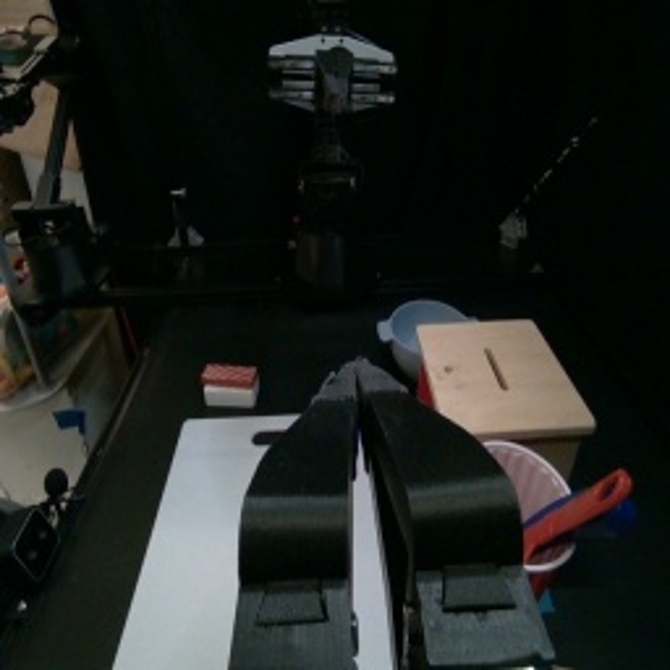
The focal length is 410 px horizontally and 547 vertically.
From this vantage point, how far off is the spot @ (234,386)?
57.7 centimeters.

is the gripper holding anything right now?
No, there's nothing visible between its fingers.

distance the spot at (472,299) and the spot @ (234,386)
47.0 centimeters or so.

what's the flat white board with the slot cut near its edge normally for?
Chopping food on

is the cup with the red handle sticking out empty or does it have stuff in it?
Has stuff in it

